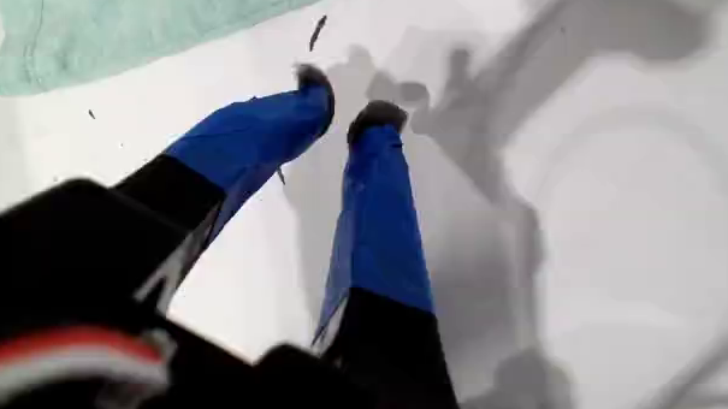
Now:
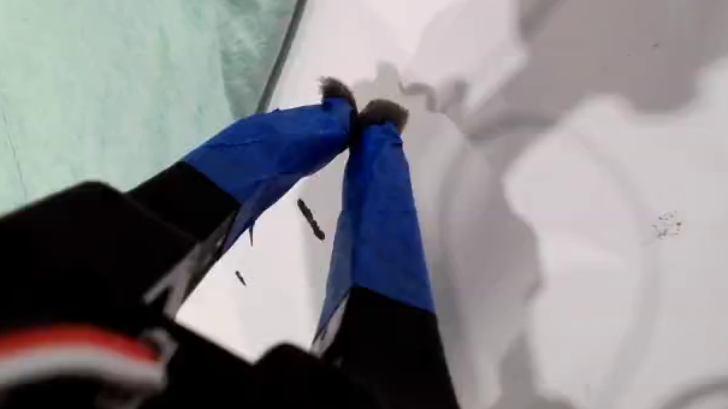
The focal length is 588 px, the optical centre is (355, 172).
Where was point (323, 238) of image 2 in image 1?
hidden
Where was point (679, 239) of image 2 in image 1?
out of view
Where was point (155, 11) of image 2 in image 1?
out of view
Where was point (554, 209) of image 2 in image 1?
[664, 218]
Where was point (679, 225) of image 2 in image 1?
out of view
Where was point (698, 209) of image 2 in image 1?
out of view
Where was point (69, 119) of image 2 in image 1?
out of view
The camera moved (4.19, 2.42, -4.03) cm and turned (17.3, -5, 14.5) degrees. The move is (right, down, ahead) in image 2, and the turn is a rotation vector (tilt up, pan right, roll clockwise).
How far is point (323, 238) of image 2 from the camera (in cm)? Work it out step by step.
Match in image 1: hidden, so can't triangulate
Estimated depth ~ 23.3 cm
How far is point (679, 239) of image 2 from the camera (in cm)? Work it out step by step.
Match in image 1: out of view, so can't triangulate
Estimated depth ~ 17.2 cm
